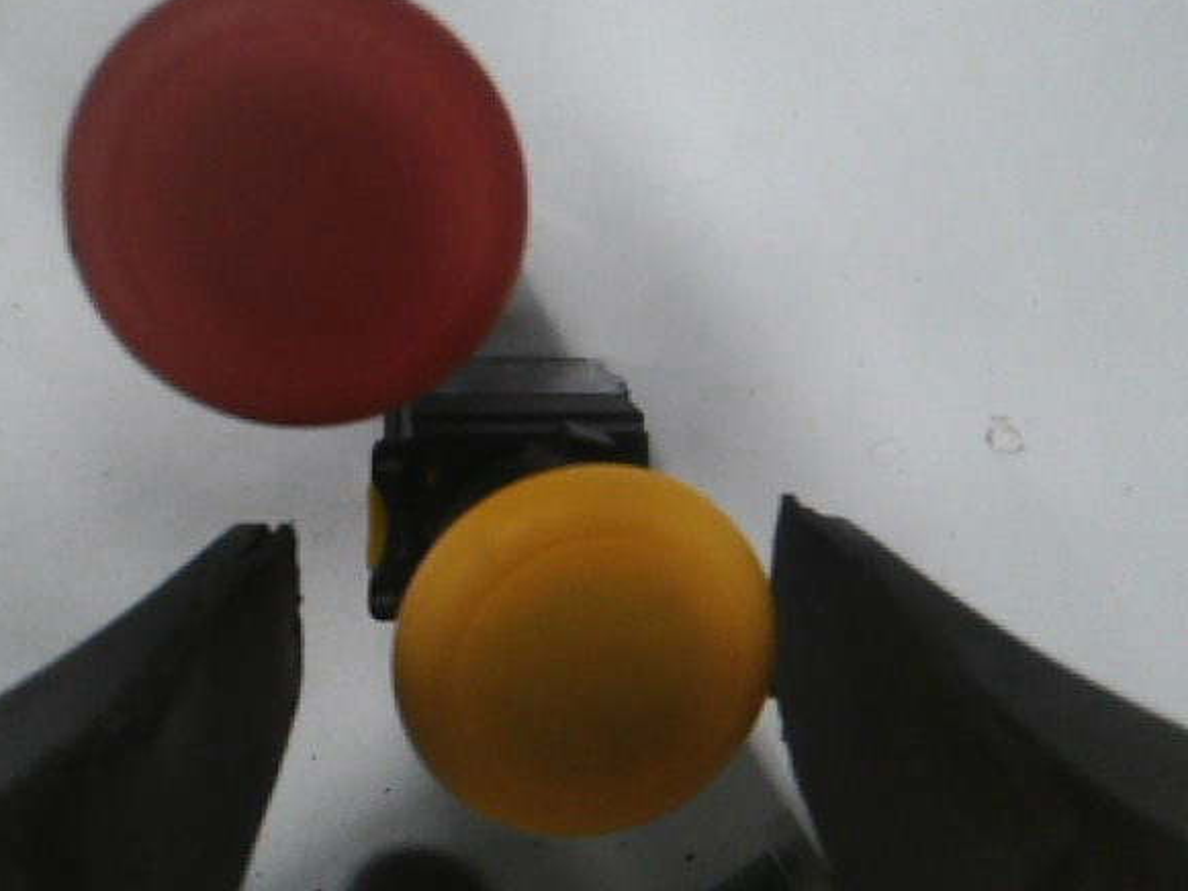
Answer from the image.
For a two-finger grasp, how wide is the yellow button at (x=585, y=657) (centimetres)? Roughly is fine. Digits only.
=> 4
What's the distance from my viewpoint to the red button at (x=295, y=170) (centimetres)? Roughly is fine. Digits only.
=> 8
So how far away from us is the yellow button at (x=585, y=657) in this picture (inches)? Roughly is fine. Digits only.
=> 4
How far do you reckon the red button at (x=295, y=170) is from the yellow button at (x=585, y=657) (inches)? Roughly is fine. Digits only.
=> 2
